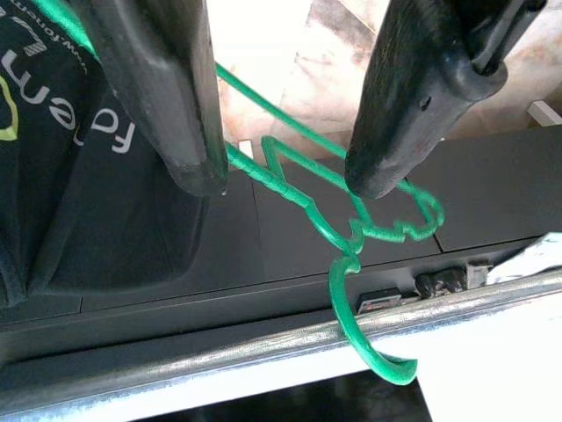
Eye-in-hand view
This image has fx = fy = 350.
- less depth (the spot at x=24, y=88 vs the spot at x=171, y=108): The spot at x=171, y=108
- viewer distance to the spot at x=268, y=365: 138 mm
- lens-to-spot at x=282, y=59 distance: 911 mm
- the spot at x=31, y=125 distance from lens: 255 mm
- the spot at x=31, y=125 distance from the spot at x=171, y=108: 256 mm
- line length the spot at x=35, y=275 to the spot at x=268, y=365: 168 mm
